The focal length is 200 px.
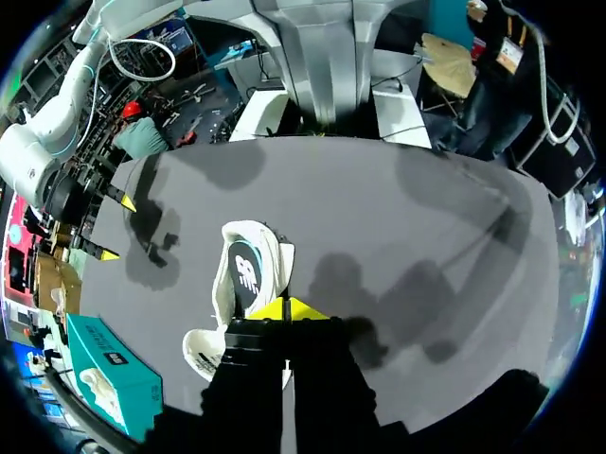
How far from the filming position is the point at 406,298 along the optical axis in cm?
26.9

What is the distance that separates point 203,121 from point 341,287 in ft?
7.353

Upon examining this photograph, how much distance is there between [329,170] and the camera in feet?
1.229

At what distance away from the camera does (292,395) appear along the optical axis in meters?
0.245

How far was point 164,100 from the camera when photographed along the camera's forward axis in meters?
1.941

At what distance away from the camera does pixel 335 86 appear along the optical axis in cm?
53.1

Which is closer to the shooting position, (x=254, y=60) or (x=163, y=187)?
(x=163, y=187)

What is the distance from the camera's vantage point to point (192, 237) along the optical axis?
386 mm

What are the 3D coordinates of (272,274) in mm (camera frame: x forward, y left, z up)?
(241, 29, -60)

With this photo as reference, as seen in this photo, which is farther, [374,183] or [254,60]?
[254,60]

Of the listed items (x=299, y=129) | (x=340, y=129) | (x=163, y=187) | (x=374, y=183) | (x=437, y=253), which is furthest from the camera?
(x=299, y=129)

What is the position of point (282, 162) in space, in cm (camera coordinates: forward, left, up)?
(40.4, 2.8, 13.4)

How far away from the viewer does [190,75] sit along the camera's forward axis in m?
2.648

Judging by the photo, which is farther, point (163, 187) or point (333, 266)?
point (163, 187)

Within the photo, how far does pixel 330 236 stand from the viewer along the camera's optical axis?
0.330 meters

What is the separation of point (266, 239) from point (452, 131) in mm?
1222

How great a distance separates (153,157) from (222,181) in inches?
14.67

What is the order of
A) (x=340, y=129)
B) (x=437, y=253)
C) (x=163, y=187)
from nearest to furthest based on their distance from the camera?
(x=437, y=253)
(x=163, y=187)
(x=340, y=129)

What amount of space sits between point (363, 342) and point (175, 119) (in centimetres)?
290.3

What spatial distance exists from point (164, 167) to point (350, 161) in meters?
0.526

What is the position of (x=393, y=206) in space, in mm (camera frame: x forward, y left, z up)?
(324, -172, 35)

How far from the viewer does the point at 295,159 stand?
400 mm
